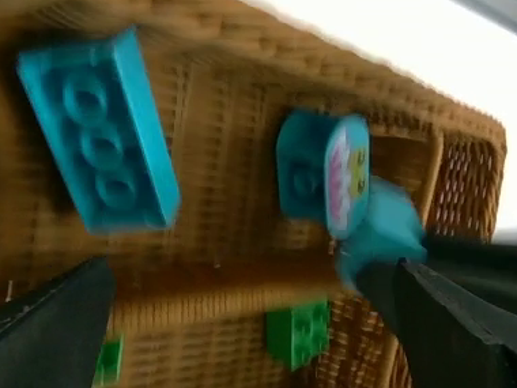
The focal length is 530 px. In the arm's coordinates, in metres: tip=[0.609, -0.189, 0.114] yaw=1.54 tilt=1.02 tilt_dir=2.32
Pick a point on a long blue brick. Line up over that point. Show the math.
Long blue brick: at (99, 128)
Going straight down, the gripper lands at: (132, 233)
Error right in the picture ≈ -0.012 m
Error up in the picture ≈ 0.037 m
Picture right, in the arm's axes = (cos(yaw), sin(yaw)) = (cos(1.54), sin(1.54)) = (0.031, 1.000)
Picture up, in the arm's axes = (-sin(yaw), cos(yaw)) = (-1.000, 0.031)
Move = error right · picture right + error up · picture up = -0.012 · (0.031, 1.000) + 0.037 · (-1.000, 0.031) = (-0.037, -0.011) m
Goal = tip + move = (0.609, -0.189) + (-0.037, -0.011) = (0.572, -0.200) m
Distance to move = √((-0.037)² + (-0.011)²) = 0.039 m
Already lined up (within 0.02 m)? 0.039 ≥ 0.02, so no
